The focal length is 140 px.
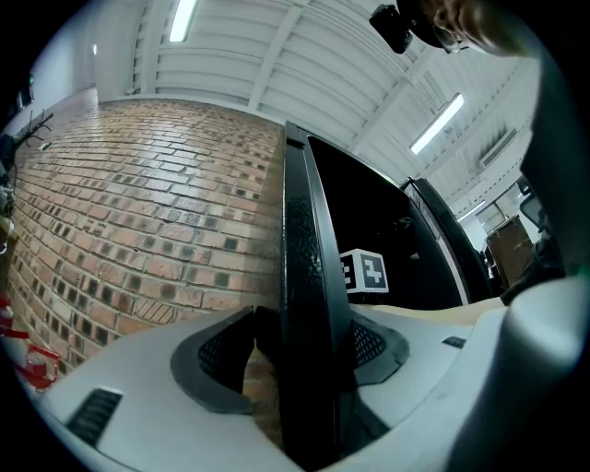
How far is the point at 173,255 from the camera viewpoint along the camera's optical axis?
12.67 inches

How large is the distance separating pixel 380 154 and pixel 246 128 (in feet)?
6.703

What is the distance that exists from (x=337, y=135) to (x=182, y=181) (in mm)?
1988

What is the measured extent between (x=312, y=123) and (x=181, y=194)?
1.822 meters

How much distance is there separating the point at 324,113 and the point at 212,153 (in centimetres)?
161.1

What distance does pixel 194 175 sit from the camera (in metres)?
0.481

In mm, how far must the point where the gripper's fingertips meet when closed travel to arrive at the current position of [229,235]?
396

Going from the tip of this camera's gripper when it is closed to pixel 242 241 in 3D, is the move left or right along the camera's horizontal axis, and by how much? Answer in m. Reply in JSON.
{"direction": "left", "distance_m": 0.182}

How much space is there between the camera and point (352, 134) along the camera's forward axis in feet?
5.405

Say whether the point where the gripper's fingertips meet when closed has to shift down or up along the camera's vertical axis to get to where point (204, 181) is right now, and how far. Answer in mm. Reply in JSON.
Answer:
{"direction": "up", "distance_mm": 271}

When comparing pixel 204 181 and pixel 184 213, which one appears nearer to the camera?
pixel 184 213

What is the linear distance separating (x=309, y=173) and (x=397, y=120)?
244.7cm

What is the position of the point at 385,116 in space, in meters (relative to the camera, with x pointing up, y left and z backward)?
(1.606, -1.225, -1.358)

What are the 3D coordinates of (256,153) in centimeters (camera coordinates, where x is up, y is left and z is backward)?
(47.7, 23.1, -73.9)

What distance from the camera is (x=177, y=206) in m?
0.392

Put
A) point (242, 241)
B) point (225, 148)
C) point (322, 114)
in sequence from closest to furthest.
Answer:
1. point (242, 241)
2. point (225, 148)
3. point (322, 114)

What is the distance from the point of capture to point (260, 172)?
0.658 meters

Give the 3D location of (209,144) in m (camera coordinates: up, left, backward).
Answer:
(0.499, 0.478, -0.620)

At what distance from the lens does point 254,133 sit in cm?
87.8

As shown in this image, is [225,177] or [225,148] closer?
[225,177]

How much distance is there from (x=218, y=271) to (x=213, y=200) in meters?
0.269

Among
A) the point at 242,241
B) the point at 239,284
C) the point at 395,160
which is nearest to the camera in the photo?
the point at 239,284

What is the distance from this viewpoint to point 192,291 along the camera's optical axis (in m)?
0.303

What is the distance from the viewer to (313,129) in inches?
62.68

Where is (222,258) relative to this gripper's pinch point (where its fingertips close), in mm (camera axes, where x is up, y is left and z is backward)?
(-20, 228, -276)

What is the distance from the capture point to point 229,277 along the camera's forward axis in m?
0.367

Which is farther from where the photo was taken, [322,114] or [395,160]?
[395,160]
